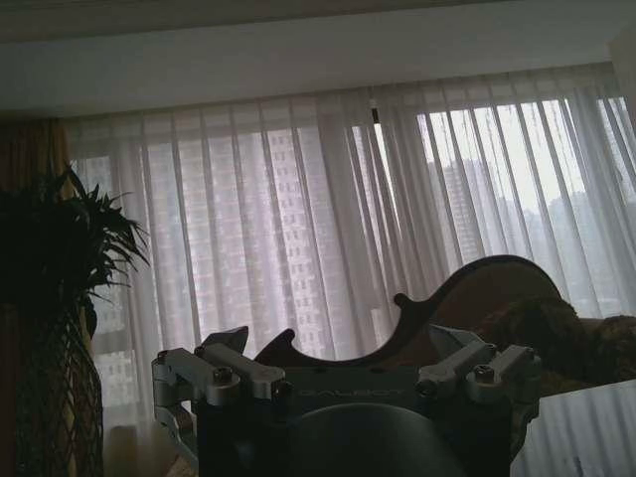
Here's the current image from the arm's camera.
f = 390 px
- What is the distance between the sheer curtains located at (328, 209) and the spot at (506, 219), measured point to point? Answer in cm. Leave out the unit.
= 120.0
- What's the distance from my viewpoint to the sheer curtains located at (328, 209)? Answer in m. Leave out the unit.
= 2.479
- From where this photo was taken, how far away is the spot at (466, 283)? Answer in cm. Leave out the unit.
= 185.8
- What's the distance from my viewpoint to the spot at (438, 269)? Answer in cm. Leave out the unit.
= 249.4
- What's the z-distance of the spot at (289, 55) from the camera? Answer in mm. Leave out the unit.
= 1962
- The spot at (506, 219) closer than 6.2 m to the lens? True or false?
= True
